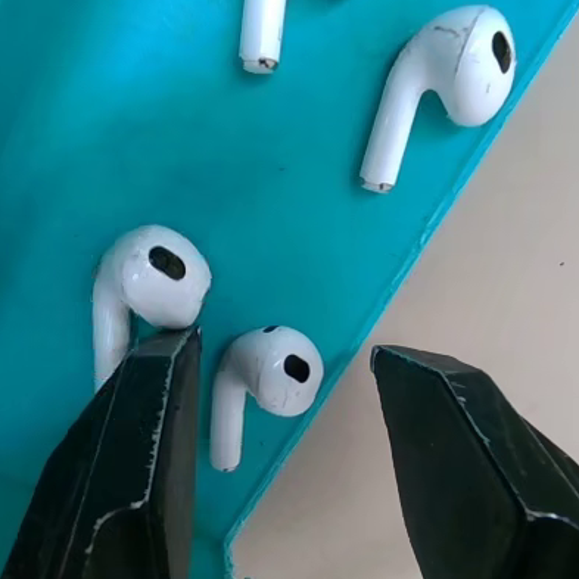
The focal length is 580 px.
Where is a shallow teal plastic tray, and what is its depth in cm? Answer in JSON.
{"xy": [97, 112], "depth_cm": 9.0}
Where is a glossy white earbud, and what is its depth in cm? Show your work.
Location: (271, 363)
Edges: (211, 423), (312, 341)
Size in pixels = sqrt((312 - 211)**2 + (423 - 341)**2) = 130 px
Real size ~ 2.4 cm
Depth = focal length * real size / size in pixels = 580 * 2.4 / 130 = 10.7 cm
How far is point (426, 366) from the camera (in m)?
0.091
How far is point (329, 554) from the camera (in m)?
0.118
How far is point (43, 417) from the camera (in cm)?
10.4
